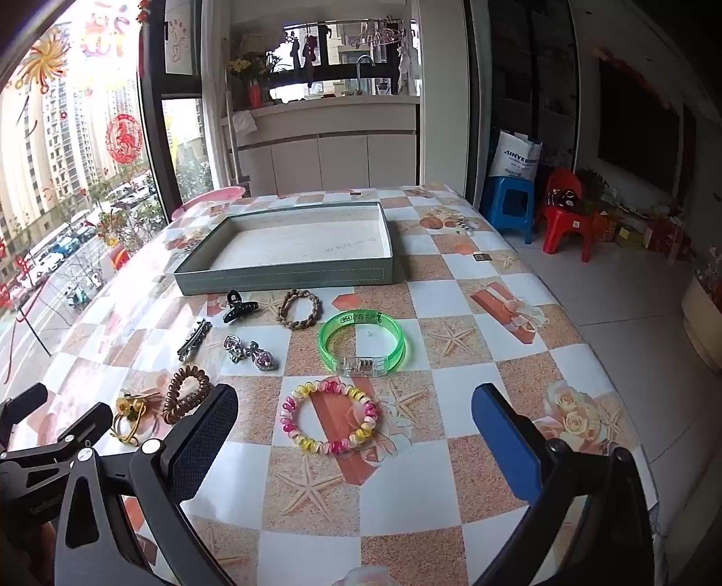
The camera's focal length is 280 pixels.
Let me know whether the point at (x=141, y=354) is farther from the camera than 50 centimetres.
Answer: no
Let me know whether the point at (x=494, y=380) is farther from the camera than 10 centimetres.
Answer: yes
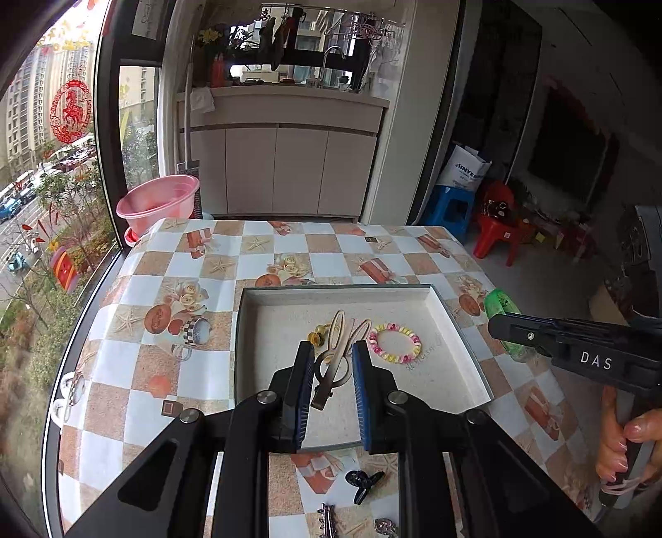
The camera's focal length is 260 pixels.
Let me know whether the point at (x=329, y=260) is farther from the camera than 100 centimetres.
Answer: no
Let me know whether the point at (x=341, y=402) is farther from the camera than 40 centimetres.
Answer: no
